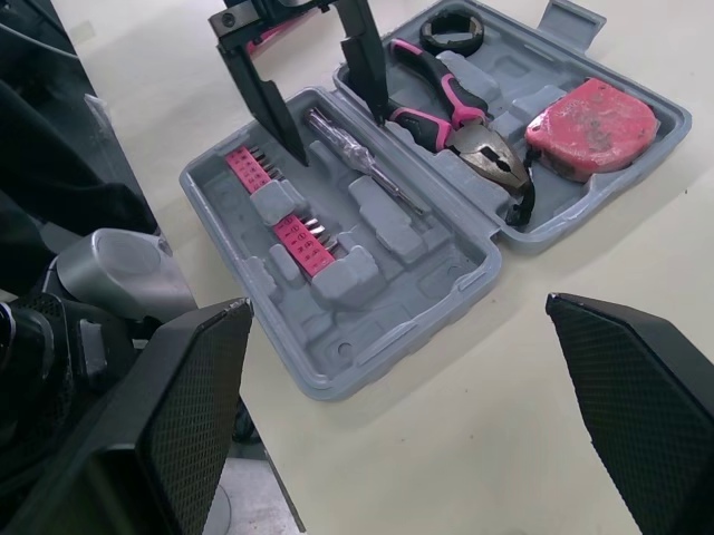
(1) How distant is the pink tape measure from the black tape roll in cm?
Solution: 14.4 centimeters
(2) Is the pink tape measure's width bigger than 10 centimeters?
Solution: no
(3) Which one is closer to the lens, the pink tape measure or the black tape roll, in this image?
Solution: the pink tape measure
